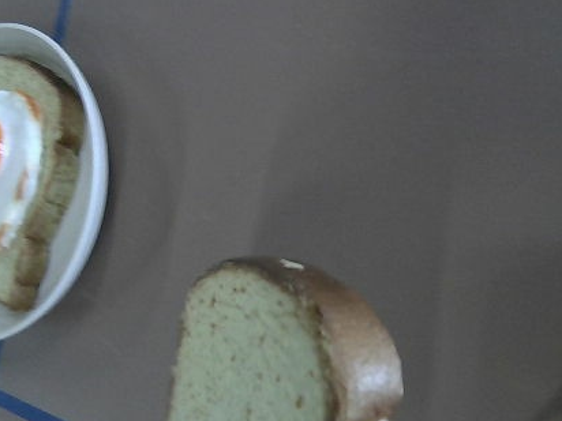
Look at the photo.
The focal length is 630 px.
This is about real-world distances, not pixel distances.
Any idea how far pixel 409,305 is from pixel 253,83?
145 millimetres.
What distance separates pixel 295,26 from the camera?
334 millimetres.
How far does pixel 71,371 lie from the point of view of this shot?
382 millimetres.
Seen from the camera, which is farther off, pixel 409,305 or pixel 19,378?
Pixel 19,378.
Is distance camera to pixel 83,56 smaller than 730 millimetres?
Yes.
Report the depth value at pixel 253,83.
342 millimetres.
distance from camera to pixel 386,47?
309 millimetres.
